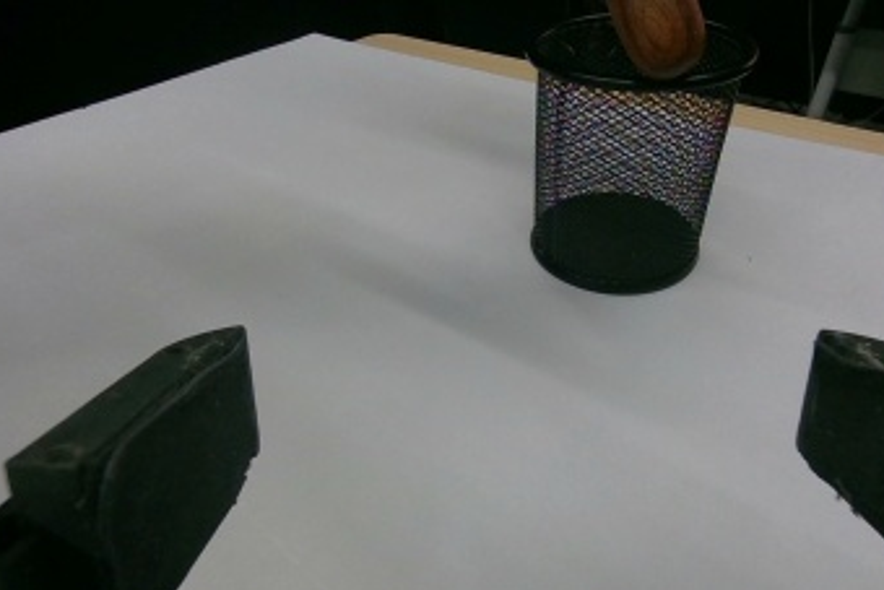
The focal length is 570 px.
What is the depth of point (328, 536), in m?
0.177
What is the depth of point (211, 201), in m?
0.337
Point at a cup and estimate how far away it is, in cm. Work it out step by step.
Location: (627, 157)
Edge pixels: (536, 147), (717, 164)
Apparent size = √((717 - 536)² + (164 - 147)²) = 182 px
Physical size ≈ 7.5 cm
Distance = focal length × physical size / apparent size = 570 × 7.5 / 182 = 23.5 cm
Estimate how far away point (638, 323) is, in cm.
24.3
